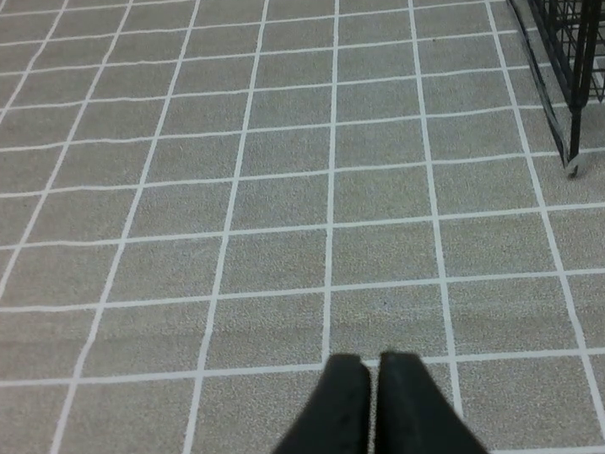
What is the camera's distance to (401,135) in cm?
39.2

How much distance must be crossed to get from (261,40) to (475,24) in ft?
0.440

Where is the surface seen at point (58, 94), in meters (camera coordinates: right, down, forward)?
(-0.144, -0.079, 0.465)

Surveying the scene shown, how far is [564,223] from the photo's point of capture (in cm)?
33.0

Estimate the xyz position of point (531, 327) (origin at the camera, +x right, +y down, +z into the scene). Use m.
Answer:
(0.089, 0.039, 0.291)

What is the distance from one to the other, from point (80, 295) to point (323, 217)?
11.2 cm

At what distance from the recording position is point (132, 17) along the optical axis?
0.528m

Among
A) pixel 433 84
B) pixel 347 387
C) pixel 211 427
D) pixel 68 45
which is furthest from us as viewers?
pixel 68 45

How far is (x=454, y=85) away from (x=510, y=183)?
8.9 centimetres

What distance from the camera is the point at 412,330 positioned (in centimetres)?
29.8

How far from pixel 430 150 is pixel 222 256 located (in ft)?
0.387

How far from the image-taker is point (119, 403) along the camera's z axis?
0.293 m

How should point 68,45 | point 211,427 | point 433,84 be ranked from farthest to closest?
point 68,45
point 433,84
point 211,427

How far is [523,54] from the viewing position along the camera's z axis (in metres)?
0.432

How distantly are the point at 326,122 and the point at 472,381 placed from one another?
18.0 cm

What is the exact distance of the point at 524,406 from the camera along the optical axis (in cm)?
26.7

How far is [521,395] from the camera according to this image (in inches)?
10.63

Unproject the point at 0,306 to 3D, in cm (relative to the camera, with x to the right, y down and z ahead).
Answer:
(-13.0, 3.4, 34.0)

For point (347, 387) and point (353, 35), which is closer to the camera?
point (347, 387)

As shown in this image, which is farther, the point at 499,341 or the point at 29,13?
the point at 29,13

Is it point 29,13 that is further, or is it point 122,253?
point 29,13

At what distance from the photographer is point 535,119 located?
1.266 ft

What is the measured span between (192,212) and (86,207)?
0.180ft
